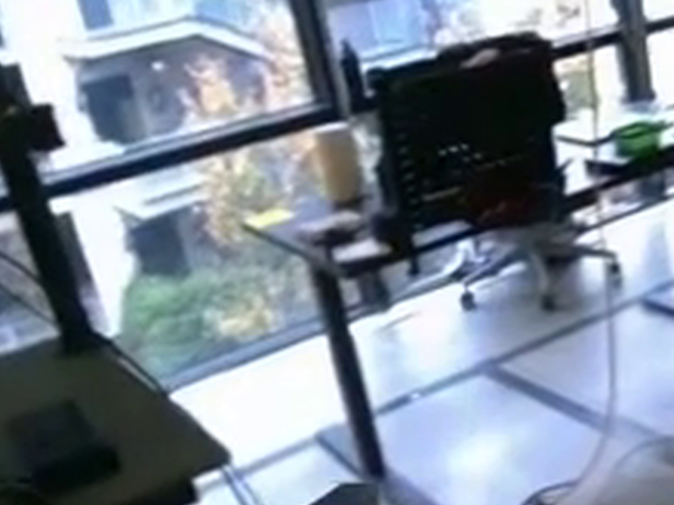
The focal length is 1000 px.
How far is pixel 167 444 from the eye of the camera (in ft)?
3.86

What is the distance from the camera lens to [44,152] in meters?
1.34

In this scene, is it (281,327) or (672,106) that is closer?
(672,106)

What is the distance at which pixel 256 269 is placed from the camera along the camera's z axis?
13.667 ft

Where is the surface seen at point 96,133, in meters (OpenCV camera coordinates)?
(-0.837, -0.417, 3.902)

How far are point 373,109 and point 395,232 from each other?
304 mm

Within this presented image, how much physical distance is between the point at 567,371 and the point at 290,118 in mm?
1517

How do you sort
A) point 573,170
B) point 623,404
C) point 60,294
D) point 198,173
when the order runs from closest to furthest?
1. point 60,294
2. point 573,170
3. point 623,404
4. point 198,173

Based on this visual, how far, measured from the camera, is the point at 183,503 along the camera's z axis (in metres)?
1.11

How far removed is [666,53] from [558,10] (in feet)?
2.23

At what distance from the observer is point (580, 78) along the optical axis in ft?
15.11

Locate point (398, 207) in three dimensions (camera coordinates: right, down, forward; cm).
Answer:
(16.2, -10.8, 251.0)

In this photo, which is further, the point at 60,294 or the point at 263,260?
the point at 263,260

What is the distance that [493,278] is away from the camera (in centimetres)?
448.0

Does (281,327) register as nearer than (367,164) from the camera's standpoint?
No

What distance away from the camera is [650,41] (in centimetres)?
474.5

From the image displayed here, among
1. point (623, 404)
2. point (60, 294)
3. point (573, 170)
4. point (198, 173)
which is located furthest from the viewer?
point (198, 173)

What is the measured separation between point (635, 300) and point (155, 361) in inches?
75.38

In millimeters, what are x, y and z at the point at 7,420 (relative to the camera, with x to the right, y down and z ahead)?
(-404, 215, 1340)

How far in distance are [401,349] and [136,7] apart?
1.57 m

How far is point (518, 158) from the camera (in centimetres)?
263.6

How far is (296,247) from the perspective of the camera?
270.4 cm

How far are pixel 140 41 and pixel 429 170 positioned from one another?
1.74 m
